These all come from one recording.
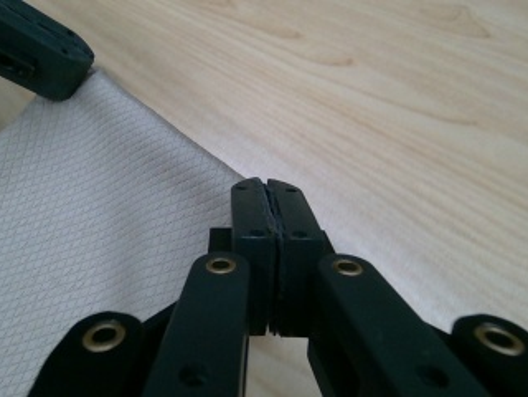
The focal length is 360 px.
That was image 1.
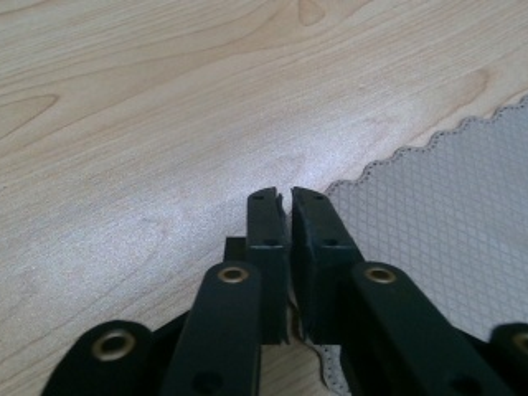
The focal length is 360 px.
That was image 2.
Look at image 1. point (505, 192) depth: 6.1 inches.
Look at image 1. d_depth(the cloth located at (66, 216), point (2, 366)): 1.4 inches.
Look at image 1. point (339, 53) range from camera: 7.5 inches.
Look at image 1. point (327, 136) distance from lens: 6.5 inches.
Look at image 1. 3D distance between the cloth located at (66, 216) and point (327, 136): 4.5 inches.
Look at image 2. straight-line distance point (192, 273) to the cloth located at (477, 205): 3.8 inches.
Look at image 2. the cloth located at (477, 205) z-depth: 4.7 inches.
